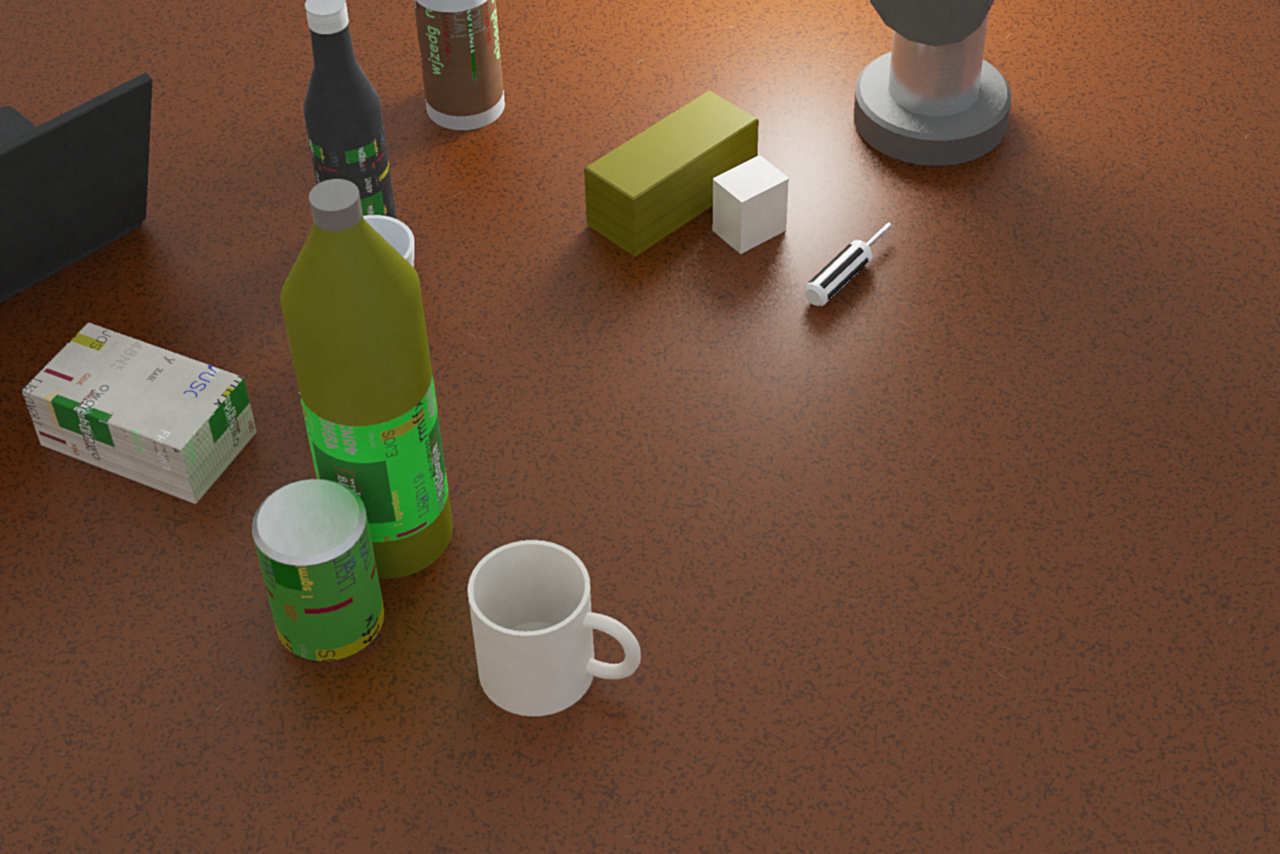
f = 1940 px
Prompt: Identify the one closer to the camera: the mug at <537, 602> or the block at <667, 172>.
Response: the mug

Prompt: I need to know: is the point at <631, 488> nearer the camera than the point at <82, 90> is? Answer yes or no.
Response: yes

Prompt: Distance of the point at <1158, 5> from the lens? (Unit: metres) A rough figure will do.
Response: 1.8 metres

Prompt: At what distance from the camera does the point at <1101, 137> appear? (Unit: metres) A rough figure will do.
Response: 1.7 metres

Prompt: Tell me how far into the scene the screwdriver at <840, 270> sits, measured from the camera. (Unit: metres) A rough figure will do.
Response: 1.5 metres

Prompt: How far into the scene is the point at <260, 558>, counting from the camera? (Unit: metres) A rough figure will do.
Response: 1.3 metres

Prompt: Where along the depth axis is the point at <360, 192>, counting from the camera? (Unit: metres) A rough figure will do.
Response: 1.5 metres

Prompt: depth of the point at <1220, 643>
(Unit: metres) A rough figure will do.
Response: 1.3 metres

